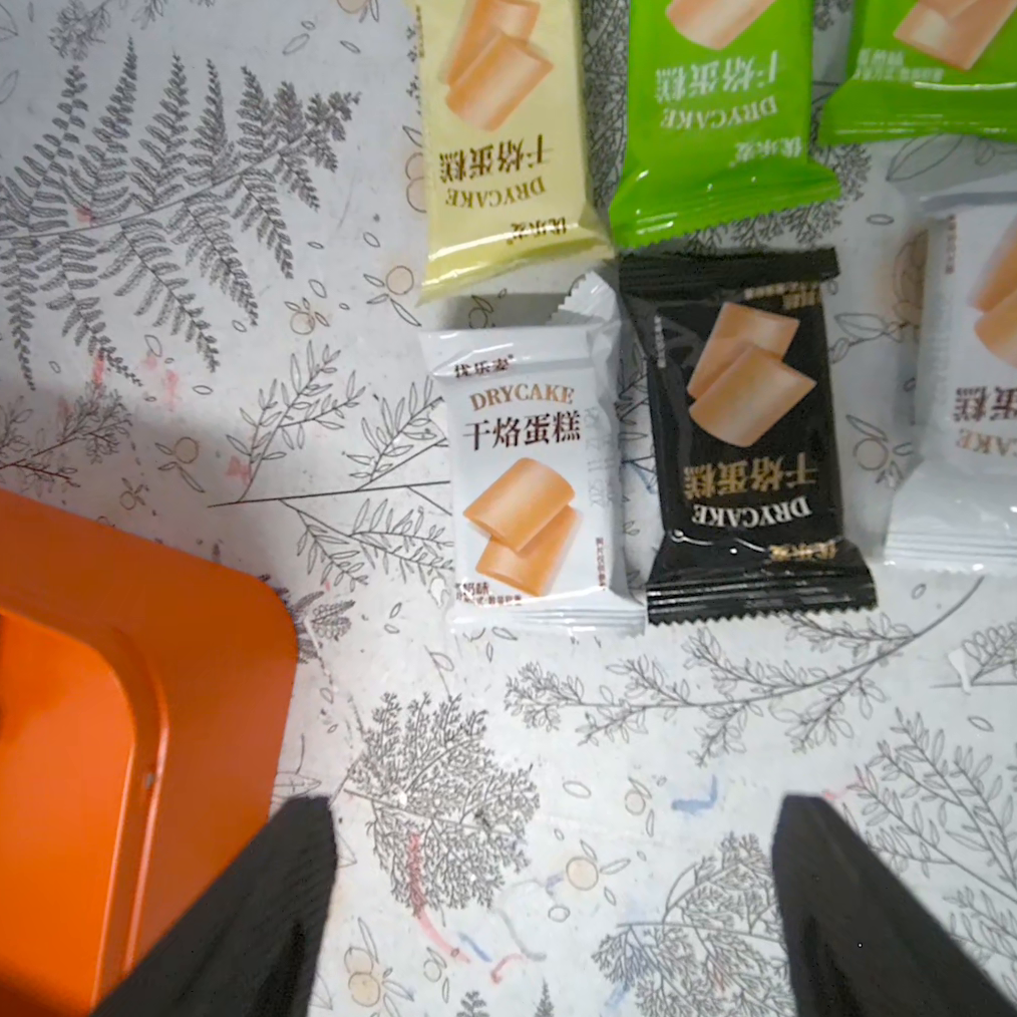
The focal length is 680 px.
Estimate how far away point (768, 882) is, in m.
0.181
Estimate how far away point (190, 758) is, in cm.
16.8
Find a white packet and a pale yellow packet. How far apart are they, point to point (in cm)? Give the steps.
White packet: at (526, 384), depth ≈ 17.5 cm
Pale yellow packet: at (498, 25), depth ≈ 17.3 cm
Difference across the image ≈ 8.6 cm
Depth difference = 17.5 − 17.3 = 0.2 cm
Straight-line distance = √(difference across the image² + depth difference²) = √(8.6² + 0.2²) = 8.6 cm
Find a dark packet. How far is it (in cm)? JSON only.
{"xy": [726, 317], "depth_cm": 16.5}
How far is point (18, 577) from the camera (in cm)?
17.4
